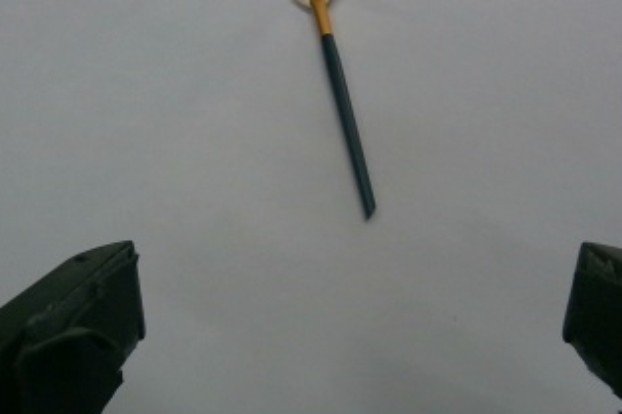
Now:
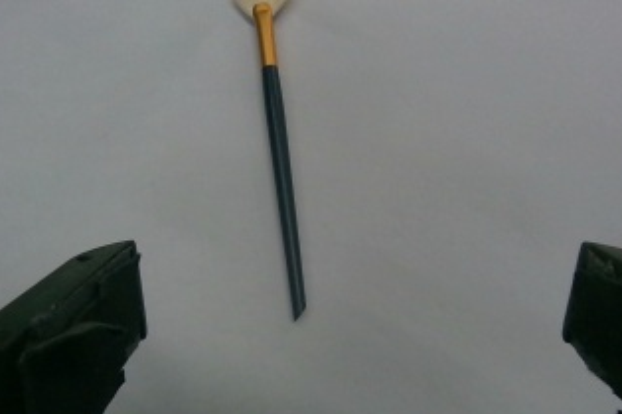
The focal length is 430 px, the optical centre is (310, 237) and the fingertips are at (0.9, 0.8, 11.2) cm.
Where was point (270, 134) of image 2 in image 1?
[335, 95]
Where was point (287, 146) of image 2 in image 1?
[352, 108]
